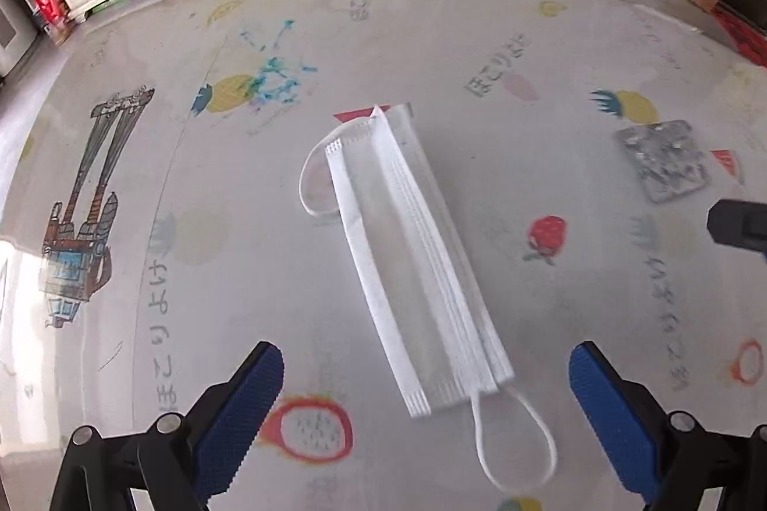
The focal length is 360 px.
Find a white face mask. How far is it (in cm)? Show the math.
Position in the image: (439, 339)
Edges: (377, 332), (478, 288)
Span in pixels = √((478 − 377)² + (332 − 288)²) = 110 px
Real span ≈ 4.8 cm
Distance = focal length × real span ÷ span in pixels = 360 × 4.8 ÷ 110 = 15.7 cm
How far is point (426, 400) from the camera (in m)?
0.142
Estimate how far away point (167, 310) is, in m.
0.145
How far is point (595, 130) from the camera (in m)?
0.194
